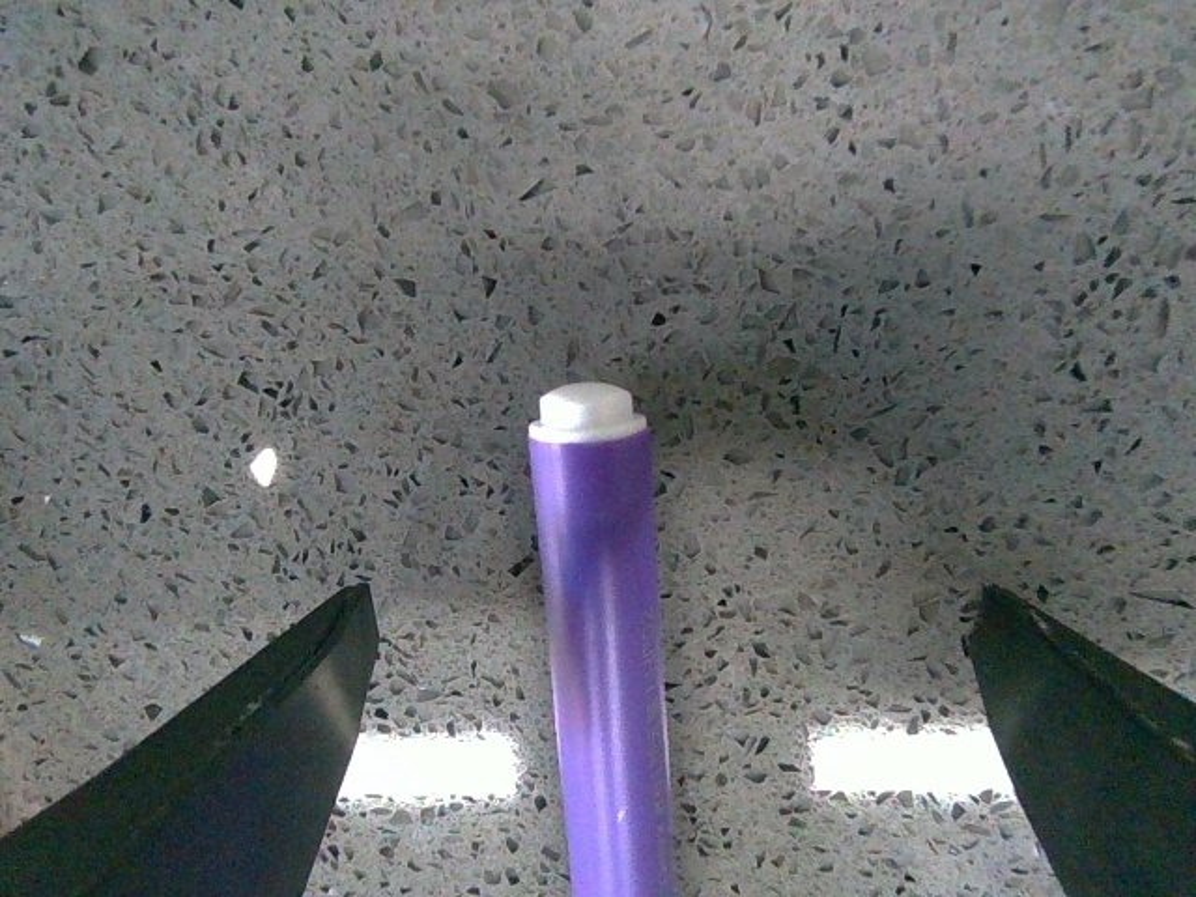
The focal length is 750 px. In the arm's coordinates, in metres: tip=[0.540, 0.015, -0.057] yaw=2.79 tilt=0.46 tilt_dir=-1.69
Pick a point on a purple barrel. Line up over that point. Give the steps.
Purple barrel: at (602, 654)
Where the gripper would land: (663, 616)
Error right in the image: about -0.008 m
Error up in the image: about -0.004 m
Image right, in the arm's axes = (cos(yaw), sin(yaw)) = (cos(2.79), sin(2.79)) = (-0.939, 0.344)
Image up, in the arm's axes = (-sin(yaw), cos(yaw)) = (-0.344, -0.939)
Move = error right * image right + error up * image up = -0.008 * (-0.939, 0.344) + (-0.004) * (-0.344, -0.939) = (0.009, 0.001) m
New position = tip + move = (0.540, 0.015) + (0.009, 0.001) = (0.549, 0.016) m
Length of the move = sqrt(0.009^2 + 0.001^2) = 0.009 m
Lined up to begin with (within 0.02 m)? 0.009 < 0.02, so yes
